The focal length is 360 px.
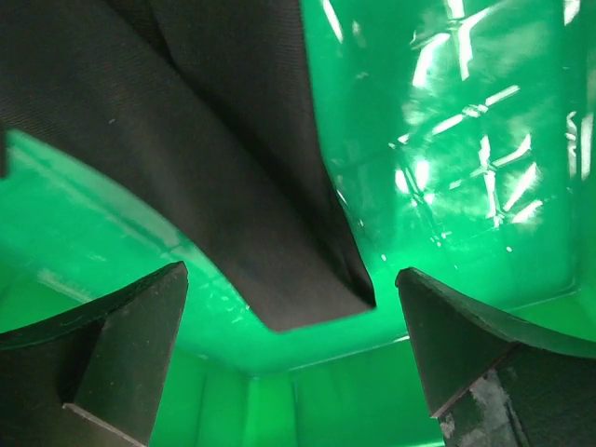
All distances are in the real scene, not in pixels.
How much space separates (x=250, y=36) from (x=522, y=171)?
0.10 metres

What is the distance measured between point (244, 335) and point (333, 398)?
7.3cm

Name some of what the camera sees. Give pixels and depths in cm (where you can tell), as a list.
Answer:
- black tie [233, 186]
- green bin [447, 140]: 11.7 cm

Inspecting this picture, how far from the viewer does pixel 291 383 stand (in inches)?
9.76

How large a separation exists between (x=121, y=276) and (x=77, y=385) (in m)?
0.10

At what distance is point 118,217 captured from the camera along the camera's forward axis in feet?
0.45

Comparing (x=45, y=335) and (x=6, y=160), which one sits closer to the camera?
(x=45, y=335)

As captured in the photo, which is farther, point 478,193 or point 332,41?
point 478,193

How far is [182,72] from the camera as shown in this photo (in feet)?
0.31

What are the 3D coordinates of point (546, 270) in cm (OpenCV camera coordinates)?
(12.0, 2.1, 17.4)

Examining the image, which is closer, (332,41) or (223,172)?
(332,41)

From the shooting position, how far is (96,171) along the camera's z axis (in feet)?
0.39

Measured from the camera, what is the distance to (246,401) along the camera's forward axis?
25.0 centimetres

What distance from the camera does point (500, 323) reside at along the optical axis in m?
0.09

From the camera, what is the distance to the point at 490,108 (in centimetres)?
10.9

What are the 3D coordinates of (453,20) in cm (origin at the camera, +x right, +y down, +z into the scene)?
(3.9, -5.2, 9.0)

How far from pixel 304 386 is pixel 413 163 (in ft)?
0.59

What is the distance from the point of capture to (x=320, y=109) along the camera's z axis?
10.8cm
